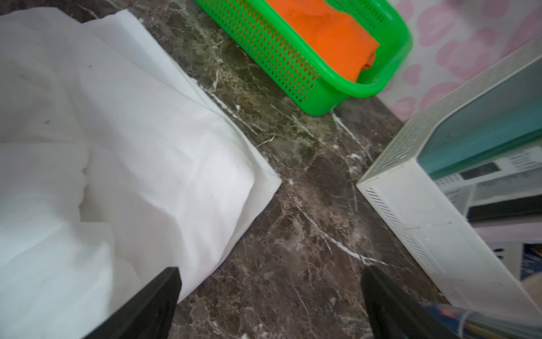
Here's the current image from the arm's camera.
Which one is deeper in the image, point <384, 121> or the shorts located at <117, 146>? point <384, 121>
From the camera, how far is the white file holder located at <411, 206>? 24.4 centimeters
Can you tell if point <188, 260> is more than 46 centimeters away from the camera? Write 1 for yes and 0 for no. 0
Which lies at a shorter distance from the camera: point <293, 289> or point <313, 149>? point <293, 289>
